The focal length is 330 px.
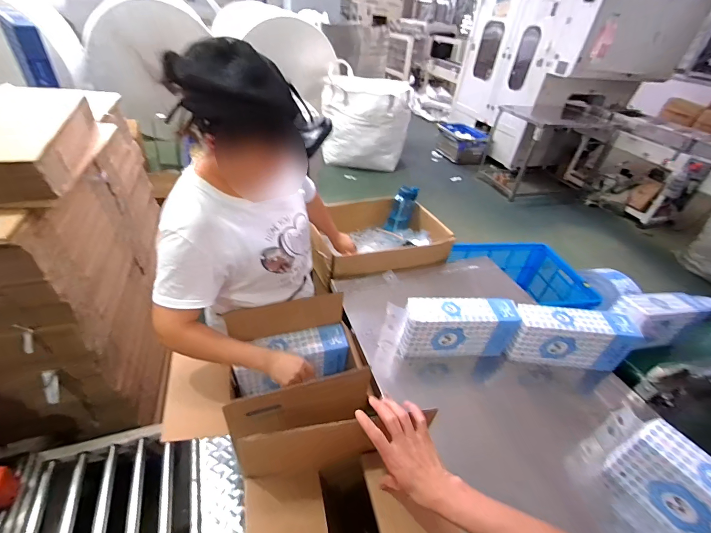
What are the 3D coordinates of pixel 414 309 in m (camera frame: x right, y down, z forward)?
(0.172, 0.125, 0.972)

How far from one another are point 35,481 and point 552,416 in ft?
5.207

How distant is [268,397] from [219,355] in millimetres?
156

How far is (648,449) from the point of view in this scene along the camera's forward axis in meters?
0.745

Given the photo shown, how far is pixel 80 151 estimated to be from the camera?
1.048m

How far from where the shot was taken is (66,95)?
3.870 ft

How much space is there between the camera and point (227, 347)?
80.2cm

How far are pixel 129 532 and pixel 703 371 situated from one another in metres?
1.815

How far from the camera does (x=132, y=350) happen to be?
130.5cm

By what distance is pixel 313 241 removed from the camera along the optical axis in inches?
54.86

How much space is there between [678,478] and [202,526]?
1.183 metres

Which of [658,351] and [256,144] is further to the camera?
[658,351]

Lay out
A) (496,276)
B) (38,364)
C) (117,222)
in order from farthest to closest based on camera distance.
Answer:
(496,276), (117,222), (38,364)

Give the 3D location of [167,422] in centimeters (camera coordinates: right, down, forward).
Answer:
(-43.9, 36.3, 77.7)

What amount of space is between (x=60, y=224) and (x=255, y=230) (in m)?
0.599

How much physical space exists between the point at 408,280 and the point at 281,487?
88.8 centimetres

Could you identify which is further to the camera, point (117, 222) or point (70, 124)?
point (117, 222)

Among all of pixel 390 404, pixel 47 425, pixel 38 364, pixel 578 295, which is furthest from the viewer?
pixel 578 295

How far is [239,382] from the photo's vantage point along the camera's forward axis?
989 millimetres

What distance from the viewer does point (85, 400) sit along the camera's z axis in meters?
1.076

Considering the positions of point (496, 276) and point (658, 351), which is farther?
point (496, 276)

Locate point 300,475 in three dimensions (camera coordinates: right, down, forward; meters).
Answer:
(-0.102, 0.387, 0.617)

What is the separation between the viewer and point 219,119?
0.776 m
